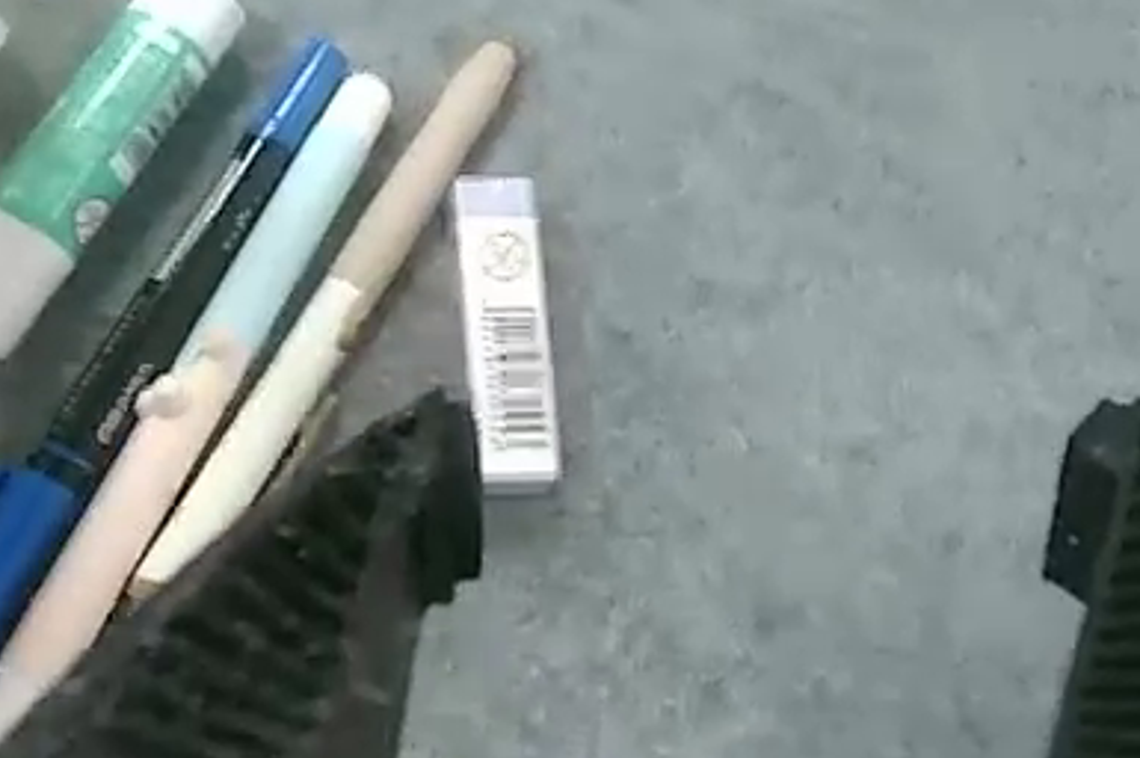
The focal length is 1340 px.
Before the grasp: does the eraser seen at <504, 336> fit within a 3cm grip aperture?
Yes.
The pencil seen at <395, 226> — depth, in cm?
26.1cm.
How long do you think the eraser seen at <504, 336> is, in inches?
2.4in.
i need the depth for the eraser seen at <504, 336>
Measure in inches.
9.8in.
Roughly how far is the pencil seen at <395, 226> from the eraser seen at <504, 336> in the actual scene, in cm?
3.2cm.
